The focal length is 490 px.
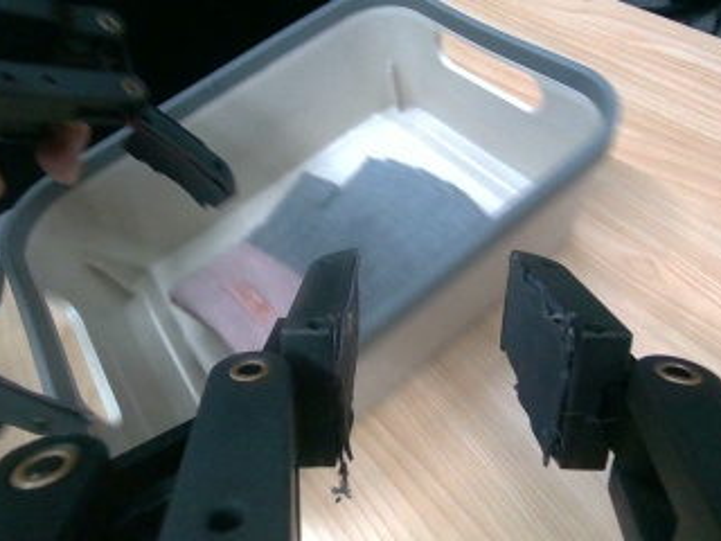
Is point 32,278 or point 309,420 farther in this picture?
point 32,278

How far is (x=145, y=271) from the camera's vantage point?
0.330m

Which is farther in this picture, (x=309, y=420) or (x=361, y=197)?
(x=361, y=197)

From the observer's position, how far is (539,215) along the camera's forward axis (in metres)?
0.209

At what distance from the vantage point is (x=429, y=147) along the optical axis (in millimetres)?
335

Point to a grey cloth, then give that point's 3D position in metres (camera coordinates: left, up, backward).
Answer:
[393,213], at (-0.020, 0.034, -0.291)

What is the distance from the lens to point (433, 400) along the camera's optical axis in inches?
9.64

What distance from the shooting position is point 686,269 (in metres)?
0.250

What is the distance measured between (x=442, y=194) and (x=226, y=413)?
0.819 ft

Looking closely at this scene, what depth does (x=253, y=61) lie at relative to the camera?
0.295 meters

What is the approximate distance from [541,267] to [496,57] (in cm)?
20.3

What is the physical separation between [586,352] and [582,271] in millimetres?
215

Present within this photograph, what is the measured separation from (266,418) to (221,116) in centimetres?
27.6

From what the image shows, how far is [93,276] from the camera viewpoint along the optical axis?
0.984ft

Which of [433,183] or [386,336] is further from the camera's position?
[433,183]

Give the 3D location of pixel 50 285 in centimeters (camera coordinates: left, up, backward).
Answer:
(15.9, -0.8, -25.8)

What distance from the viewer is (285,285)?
0.254 meters

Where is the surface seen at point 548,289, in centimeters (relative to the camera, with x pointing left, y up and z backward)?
(-3.2, -0.3, -8.1)
